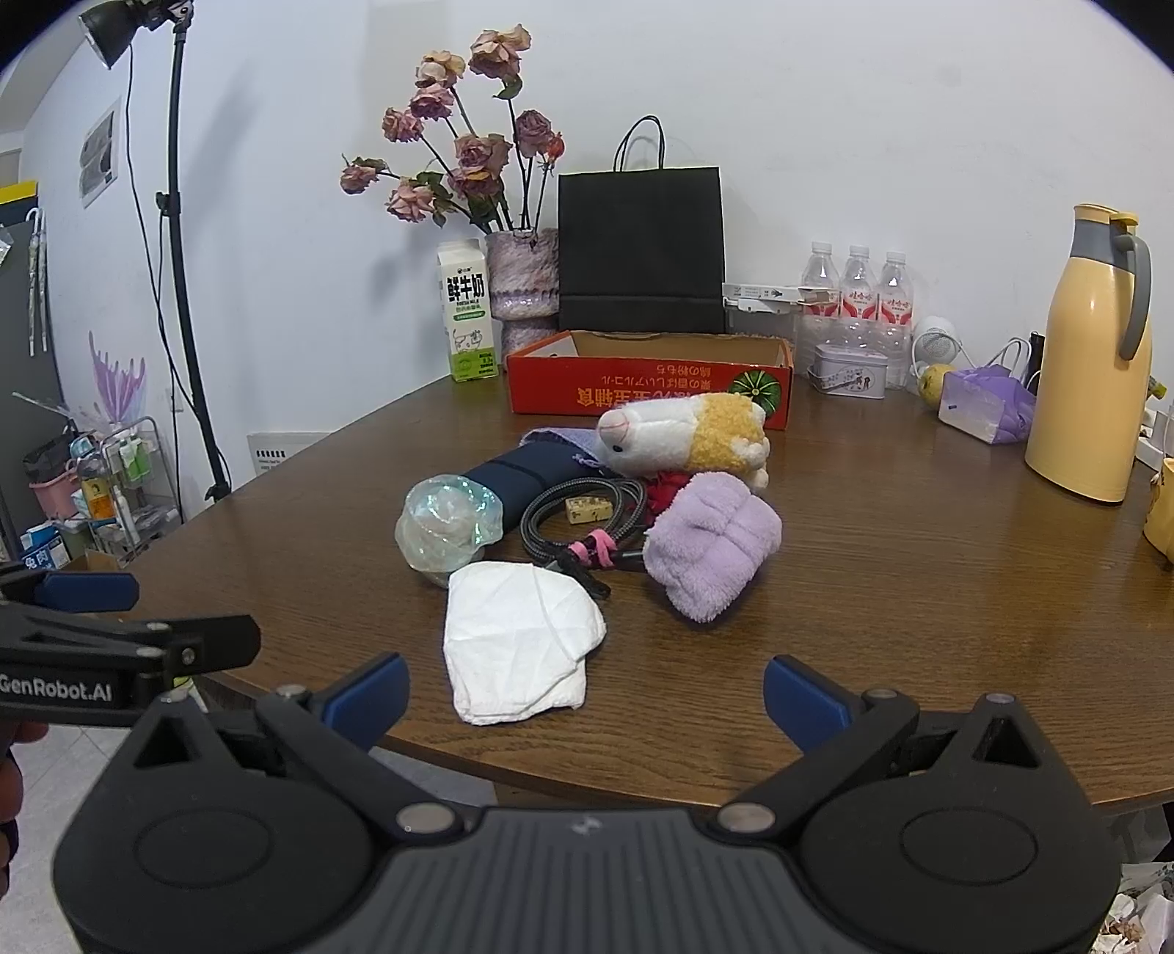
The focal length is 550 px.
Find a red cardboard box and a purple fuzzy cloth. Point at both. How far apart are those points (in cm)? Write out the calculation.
Red cardboard box: pixel (572, 372), depth: about 60.3 cm
Purple fuzzy cloth: pixel (711, 541), depth: about 27.0 cm
Offset across the image: about 20.1 cm
Depth offset = 60.3 - 27.0 = 33.3 cm
Straight-line distance = sqrt(offset across the image^2 + depth offset^2) = sqrt(20.1^2 + 33.3^2) = 38.9 cm
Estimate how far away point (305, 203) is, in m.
0.94
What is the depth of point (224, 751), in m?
0.06
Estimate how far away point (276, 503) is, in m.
0.46
